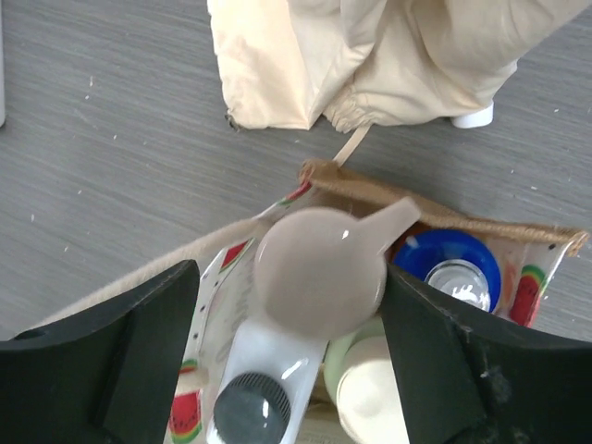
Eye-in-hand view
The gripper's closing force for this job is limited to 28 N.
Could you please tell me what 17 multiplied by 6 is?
17 multiplied by 6 is 102.
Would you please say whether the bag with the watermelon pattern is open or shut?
The bag with the watermelon pattern is open.
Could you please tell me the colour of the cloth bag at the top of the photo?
The cloth bag is cream.
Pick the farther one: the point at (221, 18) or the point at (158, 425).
point at (221, 18)
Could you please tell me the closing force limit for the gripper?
The gripper's closing force limit is 28 N.
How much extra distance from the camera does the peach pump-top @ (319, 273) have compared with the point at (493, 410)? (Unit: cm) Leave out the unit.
6.5
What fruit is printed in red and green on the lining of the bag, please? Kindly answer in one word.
Watermelon
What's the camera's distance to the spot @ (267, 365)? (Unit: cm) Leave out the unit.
18.0
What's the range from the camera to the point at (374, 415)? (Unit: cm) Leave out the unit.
17.3
